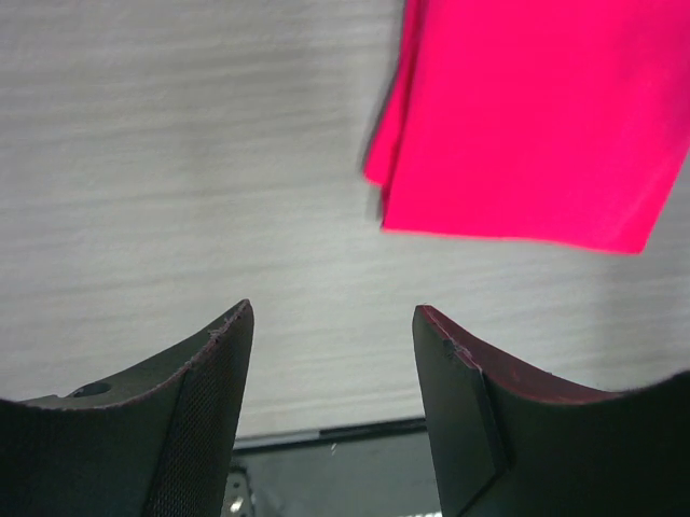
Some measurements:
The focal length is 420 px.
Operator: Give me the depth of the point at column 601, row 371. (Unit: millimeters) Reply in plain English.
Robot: The point at column 601, row 371 has a depth from the camera of 405 mm.
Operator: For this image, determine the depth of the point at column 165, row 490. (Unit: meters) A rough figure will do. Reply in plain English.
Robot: The point at column 165, row 490 is at a depth of 0.07 m.
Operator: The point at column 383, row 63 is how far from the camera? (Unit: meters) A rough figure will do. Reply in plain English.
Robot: The estimated depth of the point at column 383, row 63 from the camera is 0.30 m.
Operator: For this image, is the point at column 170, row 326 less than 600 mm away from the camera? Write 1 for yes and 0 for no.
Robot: 1
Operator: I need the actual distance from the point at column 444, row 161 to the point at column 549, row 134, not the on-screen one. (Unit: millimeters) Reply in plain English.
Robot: distance from the point at column 444, row 161 to the point at column 549, row 134 is roughly 85 mm
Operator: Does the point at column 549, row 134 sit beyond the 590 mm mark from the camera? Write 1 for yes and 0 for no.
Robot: 0
